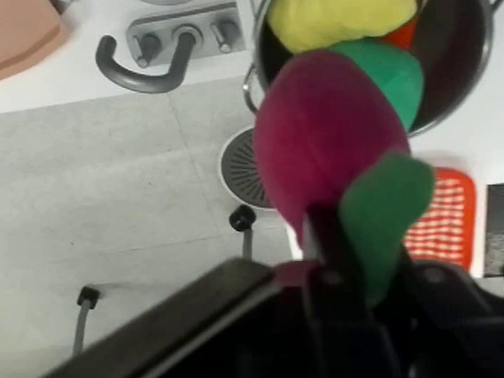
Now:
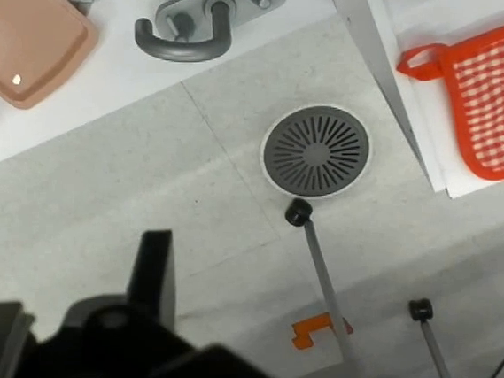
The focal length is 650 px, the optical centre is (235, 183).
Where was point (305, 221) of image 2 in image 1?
[245, 228]
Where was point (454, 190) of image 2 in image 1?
hidden
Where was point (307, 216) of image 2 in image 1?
[249, 224]
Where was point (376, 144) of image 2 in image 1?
hidden
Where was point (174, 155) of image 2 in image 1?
[138, 136]
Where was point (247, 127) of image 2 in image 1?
[212, 129]
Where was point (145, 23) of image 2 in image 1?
[109, 42]
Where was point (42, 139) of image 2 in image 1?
[0, 110]
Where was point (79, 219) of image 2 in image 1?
[35, 173]
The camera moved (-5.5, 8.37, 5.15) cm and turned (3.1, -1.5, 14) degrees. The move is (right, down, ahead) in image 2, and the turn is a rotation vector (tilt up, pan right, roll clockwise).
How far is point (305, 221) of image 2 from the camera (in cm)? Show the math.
Match in image 1: (245, 228)
Lens distortion: small
Corrected for the turn = (245, 228) rotated by (-3.1, 1.5, -14) degrees = (277, 257)
Parallax in y = 257 - 221 = 36 px
Pixels from centre = 257 - 183 = 74 px
Depth = (focal length · move down - pixels from centre · move ahead) / parallax = (650 · 8.37 - 74 · 5.15) / 36 = (5440.5 - 381.1) / 36 = 5059.4 / 36 = 140.5 cm
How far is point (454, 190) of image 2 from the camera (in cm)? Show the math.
Match in image 1: hidden, so can't triangulate
Depth ≈ 44.7 cm
